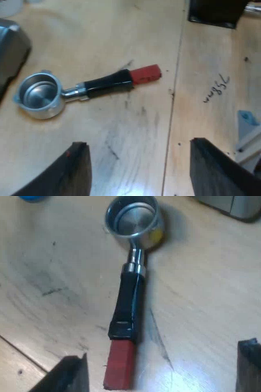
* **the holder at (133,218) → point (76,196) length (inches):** 4
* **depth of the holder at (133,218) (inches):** 15
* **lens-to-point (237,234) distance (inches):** 15
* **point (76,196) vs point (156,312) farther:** point (76,196)
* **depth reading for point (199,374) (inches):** 13
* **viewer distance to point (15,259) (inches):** 17
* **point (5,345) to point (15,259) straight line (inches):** 4
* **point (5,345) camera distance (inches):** 16
